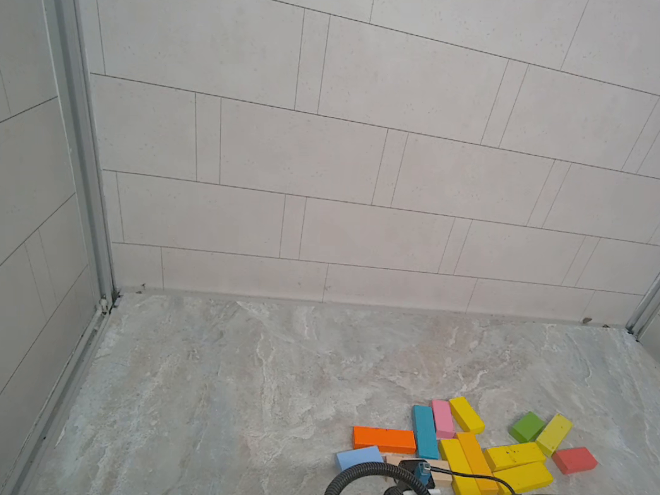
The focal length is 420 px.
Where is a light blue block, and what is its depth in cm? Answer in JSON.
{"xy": [424, 416], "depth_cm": 63.2}
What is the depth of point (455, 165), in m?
0.744
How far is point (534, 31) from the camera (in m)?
0.650
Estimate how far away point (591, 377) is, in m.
0.802
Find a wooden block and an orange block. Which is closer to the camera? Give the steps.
Wooden block: at (466, 416), depth ≈ 64.6 cm
Orange block: at (390, 440), depth ≈ 58.4 cm
Compare the depths: 58.4 < 64.6
Closer: orange block
